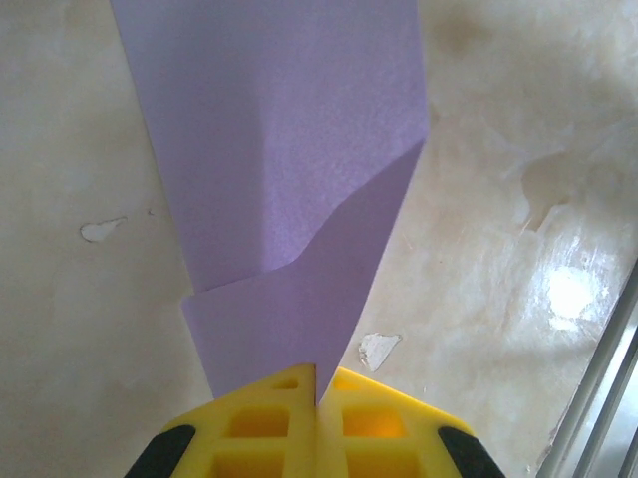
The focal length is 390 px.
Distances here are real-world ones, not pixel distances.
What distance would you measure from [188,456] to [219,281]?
0.067 m

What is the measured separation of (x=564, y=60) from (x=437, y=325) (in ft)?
0.482

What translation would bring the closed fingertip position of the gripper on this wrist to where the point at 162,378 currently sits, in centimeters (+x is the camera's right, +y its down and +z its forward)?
(-4.4, 0.5, 1.8)

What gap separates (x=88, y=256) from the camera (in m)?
0.106

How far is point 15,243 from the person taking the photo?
0.100 metres

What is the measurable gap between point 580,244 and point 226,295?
17.0 centimetres

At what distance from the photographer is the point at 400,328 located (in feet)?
0.475

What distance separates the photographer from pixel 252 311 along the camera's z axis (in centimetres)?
12.2

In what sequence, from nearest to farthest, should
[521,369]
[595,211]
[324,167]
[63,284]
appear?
[63,284], [324,167], [521,369], [595,211]

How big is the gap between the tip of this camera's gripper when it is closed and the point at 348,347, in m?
0.044

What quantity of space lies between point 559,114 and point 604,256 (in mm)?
75

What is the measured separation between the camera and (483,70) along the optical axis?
167mm

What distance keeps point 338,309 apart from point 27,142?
103 millimetres

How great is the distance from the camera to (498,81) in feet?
0.560

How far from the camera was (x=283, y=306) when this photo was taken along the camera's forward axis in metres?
0.127

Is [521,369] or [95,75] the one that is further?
[521,369]

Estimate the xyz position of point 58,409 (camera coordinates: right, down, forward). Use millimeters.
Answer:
(-67, 44, 102)

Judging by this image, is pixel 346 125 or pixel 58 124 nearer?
pixel 58 124

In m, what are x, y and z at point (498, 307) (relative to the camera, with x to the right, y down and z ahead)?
(0.079, 0.027, 0.165)

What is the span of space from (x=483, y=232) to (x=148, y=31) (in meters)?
0.142

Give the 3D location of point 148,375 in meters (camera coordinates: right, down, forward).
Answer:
(-0.047, 0.038, 0.111)

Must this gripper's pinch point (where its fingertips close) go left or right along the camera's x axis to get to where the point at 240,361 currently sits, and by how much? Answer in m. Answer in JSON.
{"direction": "left", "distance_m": 0.023}

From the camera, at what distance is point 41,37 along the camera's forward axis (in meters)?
0.104

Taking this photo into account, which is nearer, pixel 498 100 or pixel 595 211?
pixel 498 100

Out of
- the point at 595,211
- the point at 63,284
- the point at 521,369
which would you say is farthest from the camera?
the point at 595,211

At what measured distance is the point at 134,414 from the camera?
10.9 cm

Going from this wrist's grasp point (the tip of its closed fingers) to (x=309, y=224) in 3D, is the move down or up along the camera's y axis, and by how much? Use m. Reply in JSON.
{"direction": "up", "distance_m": 0.040}
